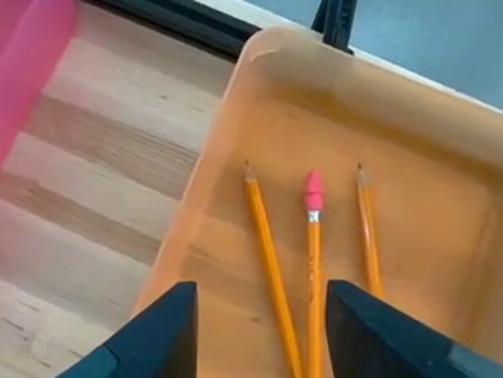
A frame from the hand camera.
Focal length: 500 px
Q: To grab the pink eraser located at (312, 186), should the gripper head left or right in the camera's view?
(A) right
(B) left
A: (A)
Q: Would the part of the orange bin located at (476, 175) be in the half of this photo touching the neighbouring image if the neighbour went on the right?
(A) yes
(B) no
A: (A)
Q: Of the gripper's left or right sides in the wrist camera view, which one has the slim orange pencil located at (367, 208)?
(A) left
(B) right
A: (B)
